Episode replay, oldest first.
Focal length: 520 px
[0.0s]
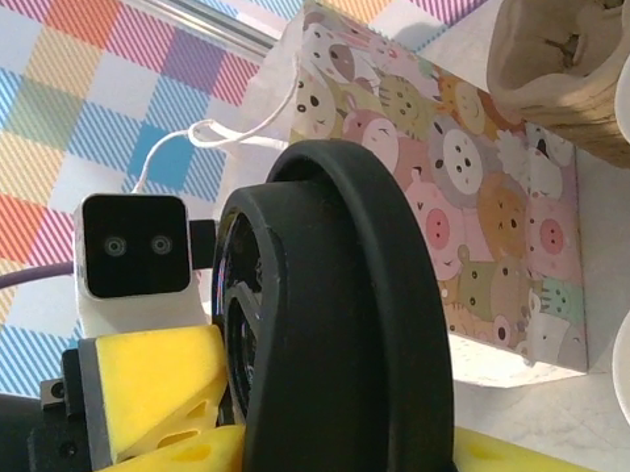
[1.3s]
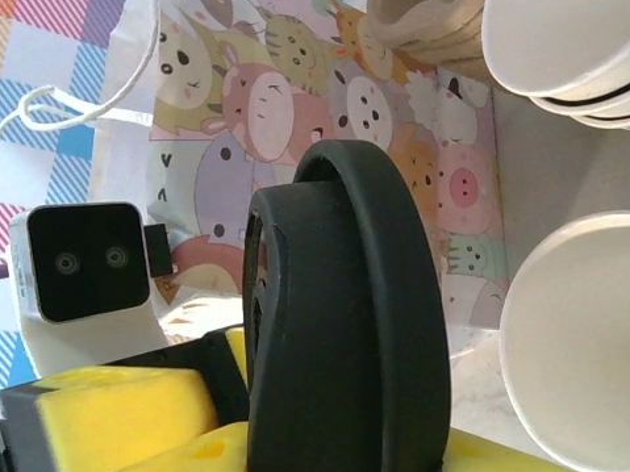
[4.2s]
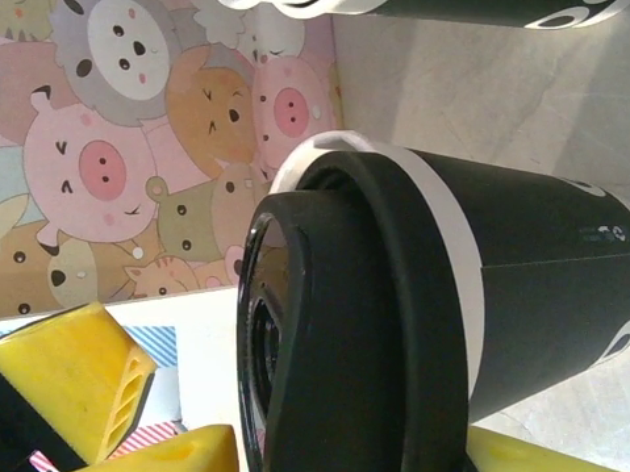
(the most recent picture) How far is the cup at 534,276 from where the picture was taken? 0.119 meters
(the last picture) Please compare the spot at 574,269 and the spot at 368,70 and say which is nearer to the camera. The spot at 574,269
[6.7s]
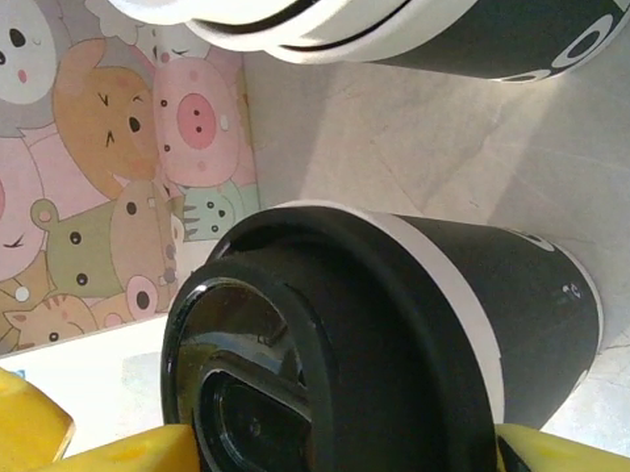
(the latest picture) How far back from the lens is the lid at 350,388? 0.084 meters
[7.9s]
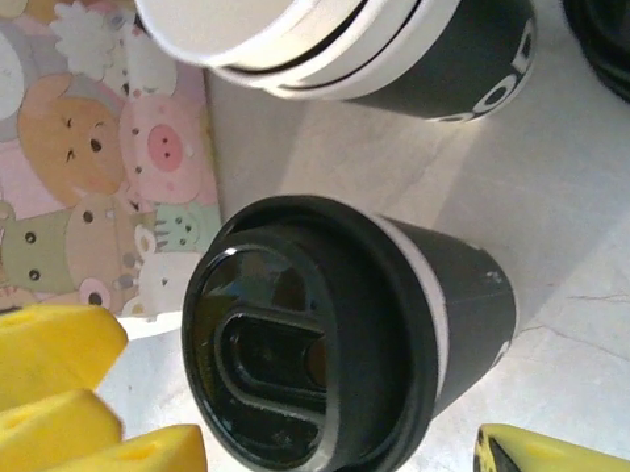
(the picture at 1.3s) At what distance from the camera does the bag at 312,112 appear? 0.301 meters
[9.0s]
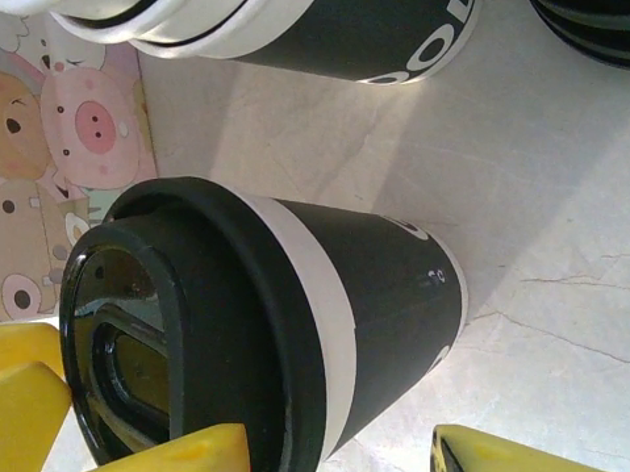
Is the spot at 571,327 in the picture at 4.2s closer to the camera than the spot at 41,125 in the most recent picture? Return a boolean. True
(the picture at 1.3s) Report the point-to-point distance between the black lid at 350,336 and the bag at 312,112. 0.241 meters
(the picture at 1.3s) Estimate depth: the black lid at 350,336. 0.076 meters
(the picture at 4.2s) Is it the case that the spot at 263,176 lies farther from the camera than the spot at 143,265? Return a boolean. True
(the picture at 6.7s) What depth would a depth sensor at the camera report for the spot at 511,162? 0.195 meters
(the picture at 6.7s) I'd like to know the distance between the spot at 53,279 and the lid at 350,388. 0.168 meters
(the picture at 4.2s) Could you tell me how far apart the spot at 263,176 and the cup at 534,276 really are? 0.190 meters
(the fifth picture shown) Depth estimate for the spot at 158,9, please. 0.147 meters
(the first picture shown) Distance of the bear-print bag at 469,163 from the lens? 0.359 meters
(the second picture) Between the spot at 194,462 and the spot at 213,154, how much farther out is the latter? 0.189 meters
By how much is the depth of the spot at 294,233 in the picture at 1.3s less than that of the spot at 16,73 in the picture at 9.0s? 0.169 meters
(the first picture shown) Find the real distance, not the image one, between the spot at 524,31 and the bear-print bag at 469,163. 0.090 meters
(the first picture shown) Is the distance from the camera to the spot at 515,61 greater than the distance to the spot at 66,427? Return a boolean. True
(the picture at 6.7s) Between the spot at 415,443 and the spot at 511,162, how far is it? 0.139 meters
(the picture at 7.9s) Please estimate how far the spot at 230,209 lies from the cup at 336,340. 0.230 meters
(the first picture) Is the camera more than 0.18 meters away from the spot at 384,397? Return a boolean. False
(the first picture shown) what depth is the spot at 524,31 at 0.332 meters
